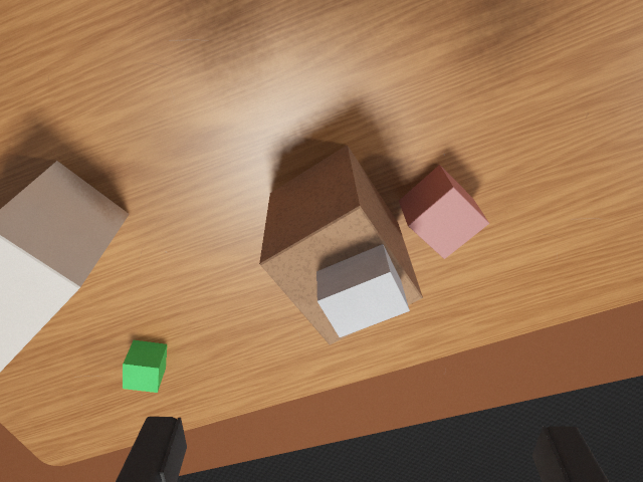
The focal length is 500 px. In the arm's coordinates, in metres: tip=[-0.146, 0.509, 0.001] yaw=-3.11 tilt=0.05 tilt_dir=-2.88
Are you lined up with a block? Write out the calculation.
Block: at (361, 291)
Going straight down, the gripper lands at: (340, 257)
Offset right in the image ≈ 0.007 m
Offset up in the image ≈ -0.003 m
Image right, in the arm's axes = (cos(yaw), sin(yaw)) = (cos(-3.11), sin(-3.11)) = (-1.000, -0.032)
Image up, in the arm's axes = (-sin(yaw), cos(yaw)) = (0.032, -1.000)
Move = offset right × image right + offset up × image up = 0.007 × (-1.000, -0.032) + (-0.003) × (0.032, -1.000) = (-0.007, 0.003) m
Goal = tip + move = (-0.146, 0.509) + (-0.007, 0.003) = (-0.153, 0.512) m
Length of the move = √((-0.007)² + 0.003²) = 0.008 m
Lined up (within 0.02 m)? 0.008 < 0.02, so yes
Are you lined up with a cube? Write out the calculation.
Cube: at (442, 212)
Going straight down, the gripper lands at: (340, 257)
Offset right in the image ≈ 0.058 m
Offset up in the image ≈ -0.002 m
Image right, in the arm's axes = (cos(yaw), sin(yaw)) = (cos(-3.11), sin(-3.11)) = (-1.000, -0.032)
Image up, in the arm's axes = (-sin(yaw), cos(yaw)) = (0.032, -1.000)
Move = offset right × image right + offset up × image up = 0.058 × (-1.000, -0.032) + (-0.002) × (0.032, -1.000) = (-0.058, 0.000) m
Goal = tip + move = (-0.146, 0.509) + (-0.058, 0.000) = (-0.204, 0.509) m
Length of the move = √((-0.058)² + 0.000²) = 0.058 m
Lined up (within 0.02 m)? 0.058 ≥ 0.02, so no
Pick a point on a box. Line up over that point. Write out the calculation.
Box: at (329, 232)
Going straight down, the gripper lands at: (340, 257)
Offset right in the image ≈ -0.006 m
Offset up in the image ≈ 0.013 m
Image right, in the arm's axes = (cos(yaw), sin(yaw)) = (cos(-3.11), sin(-3.11)) = (-1.000, -0.032)
Image up, in the arm's axes = (-sin(yaw), cos(yaw)) = (0.032, -1.000)
Move = offset right × image right + offset up × image up = -0.006 × (-1.000, -0.032) + 0.013 × (0.032, -1.000) = (0.006, -0.013) m
Goal = tip + move = (-0.146, 0.509) + (0.006, -0.013) = (-0.140, 0.496) m
Length of the move = √(0.006² + (-0.013)²) = 0.014 m
Lined up to begin with (within 0.02 m)? 0.014 < 0.02, so yes
